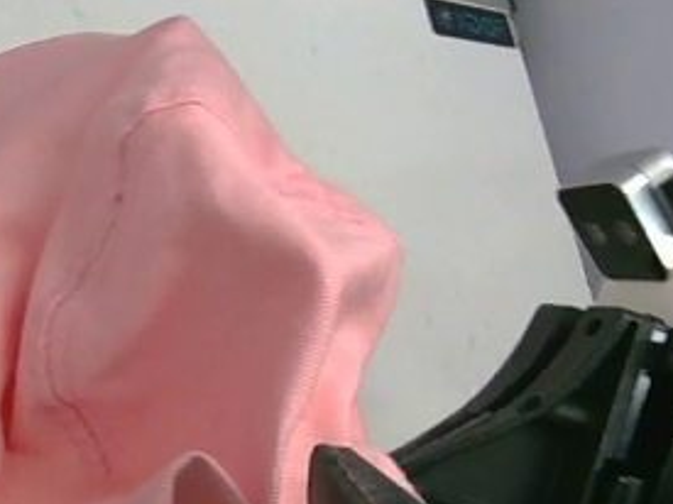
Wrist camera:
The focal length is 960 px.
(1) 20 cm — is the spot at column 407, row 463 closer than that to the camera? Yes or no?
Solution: No.
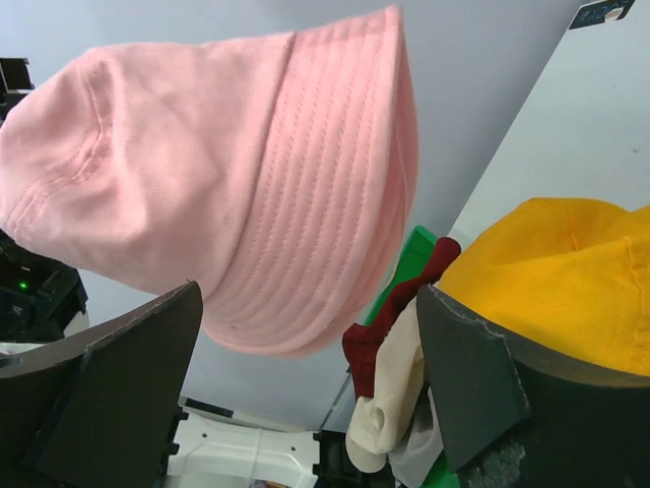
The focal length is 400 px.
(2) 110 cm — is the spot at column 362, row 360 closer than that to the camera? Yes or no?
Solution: Yes.
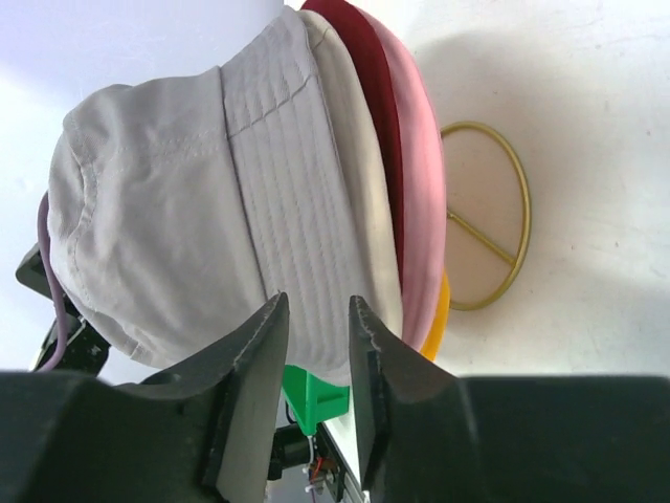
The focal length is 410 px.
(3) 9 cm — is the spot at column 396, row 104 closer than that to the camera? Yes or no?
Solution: No.
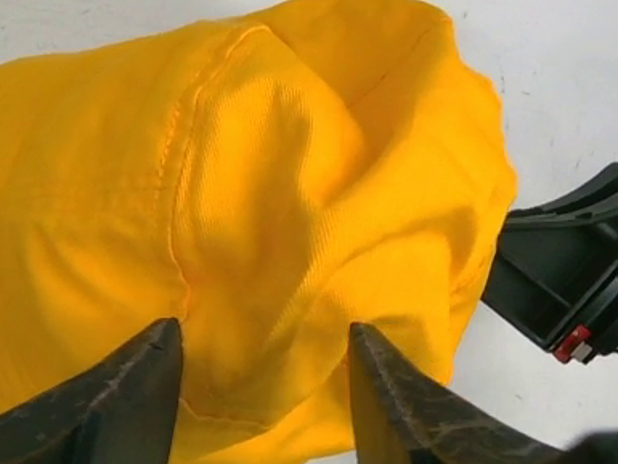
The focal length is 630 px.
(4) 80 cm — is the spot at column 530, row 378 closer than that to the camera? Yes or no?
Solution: Yes.
